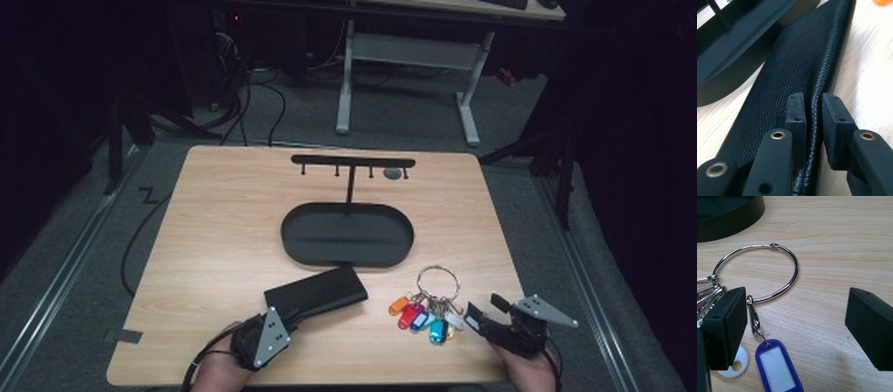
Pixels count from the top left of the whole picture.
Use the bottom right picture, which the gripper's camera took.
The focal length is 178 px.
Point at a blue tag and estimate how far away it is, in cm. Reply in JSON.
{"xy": [778, 363], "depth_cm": 11.5}
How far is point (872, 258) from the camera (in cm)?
17.4
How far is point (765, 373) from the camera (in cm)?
11.2
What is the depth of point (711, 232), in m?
0.226
